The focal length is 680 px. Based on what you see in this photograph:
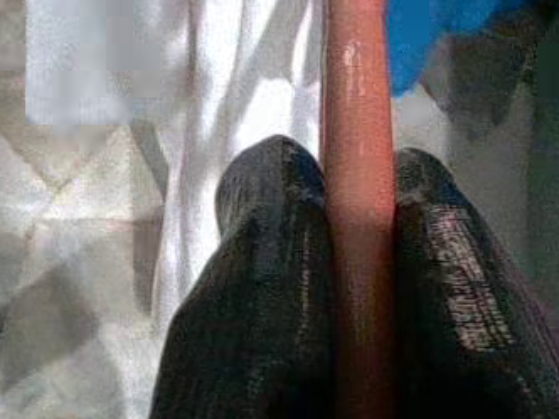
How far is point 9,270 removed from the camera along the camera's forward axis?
0.794 m

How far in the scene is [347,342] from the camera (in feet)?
0.229

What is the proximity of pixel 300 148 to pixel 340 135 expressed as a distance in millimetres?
11

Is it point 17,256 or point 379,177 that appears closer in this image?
point 379,177

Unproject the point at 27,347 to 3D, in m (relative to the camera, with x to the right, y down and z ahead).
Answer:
(-0.274, 0.150, 0.761)

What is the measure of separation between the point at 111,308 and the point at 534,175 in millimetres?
538

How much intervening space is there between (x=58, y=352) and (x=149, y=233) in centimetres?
17.0

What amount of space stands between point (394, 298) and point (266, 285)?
0.051ft

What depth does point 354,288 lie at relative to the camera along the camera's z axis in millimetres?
72

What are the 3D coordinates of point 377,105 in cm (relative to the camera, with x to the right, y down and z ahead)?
(1.2, -1.3, 8.1)

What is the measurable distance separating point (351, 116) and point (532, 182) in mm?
838

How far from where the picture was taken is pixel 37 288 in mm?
790

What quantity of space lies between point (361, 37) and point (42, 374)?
0.747 metres

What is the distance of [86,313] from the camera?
787mm

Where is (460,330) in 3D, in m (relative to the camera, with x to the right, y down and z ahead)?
(0.016, 0.011, 0.060)

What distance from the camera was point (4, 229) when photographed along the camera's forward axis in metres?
0.814

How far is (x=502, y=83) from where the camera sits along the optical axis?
103.0 centimetres

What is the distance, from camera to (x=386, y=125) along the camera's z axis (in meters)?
0.081

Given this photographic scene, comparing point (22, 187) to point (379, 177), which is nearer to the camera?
point (379, 177)

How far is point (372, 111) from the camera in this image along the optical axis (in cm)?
8.0
